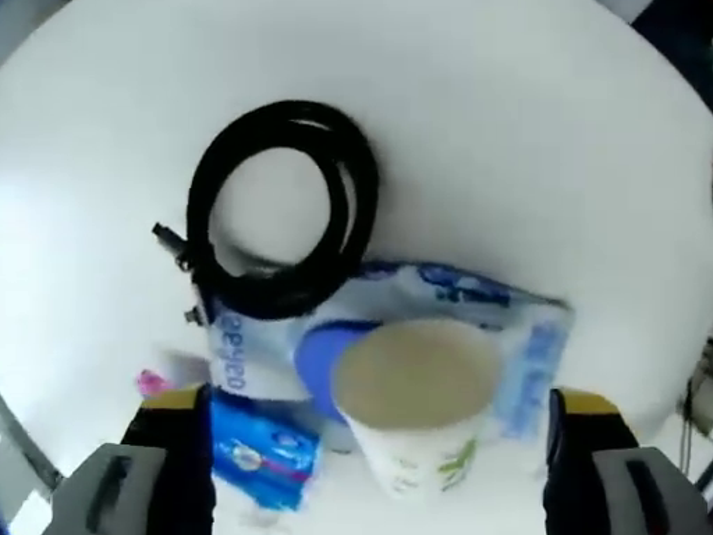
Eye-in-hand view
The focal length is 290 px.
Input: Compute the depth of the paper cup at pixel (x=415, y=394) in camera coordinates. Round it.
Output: 10 centimetres
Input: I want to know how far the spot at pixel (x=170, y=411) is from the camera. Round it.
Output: 7 centimetres
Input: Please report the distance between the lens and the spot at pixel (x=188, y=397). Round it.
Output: 8 centimetres
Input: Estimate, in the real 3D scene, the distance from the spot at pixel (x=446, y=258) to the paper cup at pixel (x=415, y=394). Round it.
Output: 8 centimetres
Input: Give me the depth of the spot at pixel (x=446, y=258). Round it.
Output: 15 centimetres
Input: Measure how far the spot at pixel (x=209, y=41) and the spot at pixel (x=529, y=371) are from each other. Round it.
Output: 29 centimetres
